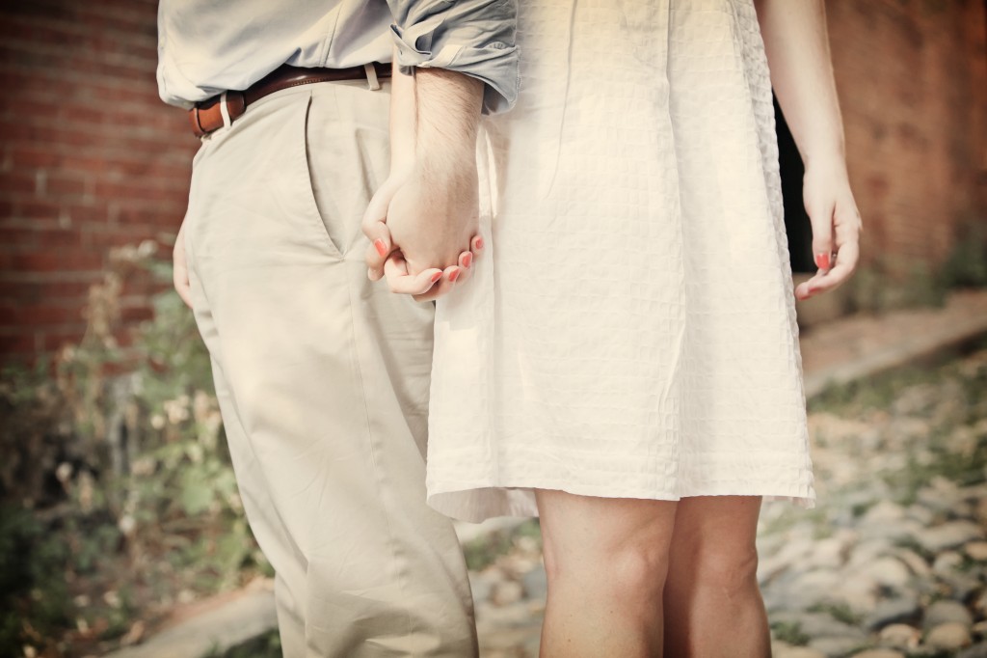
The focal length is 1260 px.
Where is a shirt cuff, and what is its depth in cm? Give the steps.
Position in the image: (462, 57)
Opposite edges: (391, 28), (520, 82)
Apparent span = sqrt((520 - 391)^2 + (82 - 28)^2) = 140 px
Physical span: about 15.0 cm
Depth = focal length * physical span / apparent span = 1260 * 15.0 / 140 = 135.0 cm
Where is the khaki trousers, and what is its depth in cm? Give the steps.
Position in the image: (323, 379)
Opposite edges: (268, 98), (378, 652)
Apparent span = sqrt((378 - 268)^2 + (652 - 98)^2) = 565 px
Physical span: about 68.1 cm
Depth = focal length * physical span / apparent span = 1260 * 68.1 / 565 = 151.9 cm
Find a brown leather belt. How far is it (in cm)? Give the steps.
Position in the image: (265, 87)
Opposite edges: (189, 117), (389, 66)
Apparent span = sqrt((389 - 189)^2 + (117 - 66)^2) = 206 px
Physical span: about 25.9 cm
Depth = focal length * physical span / apparent span = 1260 * 25.9 / 206 = 158.4 cm
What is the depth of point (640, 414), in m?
1.368
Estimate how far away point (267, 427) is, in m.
1.513
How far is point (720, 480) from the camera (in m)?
1.438
